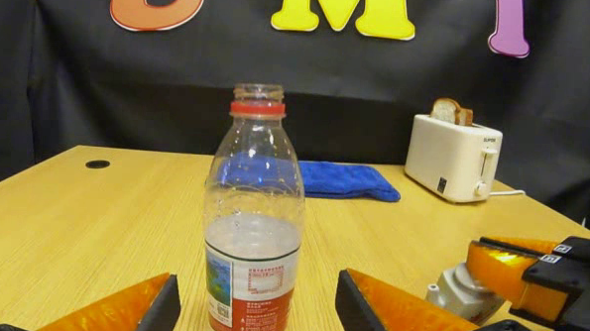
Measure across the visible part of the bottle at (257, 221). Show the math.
Actual size: about 5.2 cm
Opposite edges: (203, 220), (302, 223)
Size in pixels = sqrt((302 - 203)^2 + (223 - 220)^2) = 99 px
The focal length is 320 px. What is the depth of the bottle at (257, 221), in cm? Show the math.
Distance = focal length * actual size / size in pixels = 320 * 5.2 / 99 = 16.8 cm
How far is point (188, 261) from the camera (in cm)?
31.6
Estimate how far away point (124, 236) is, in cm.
34.6
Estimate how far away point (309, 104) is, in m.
0.669
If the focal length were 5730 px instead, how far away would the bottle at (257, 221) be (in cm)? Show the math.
Distance = focal length * actual size / size in pixels = 5730 * 5.2 / 99 = 301.0 cm
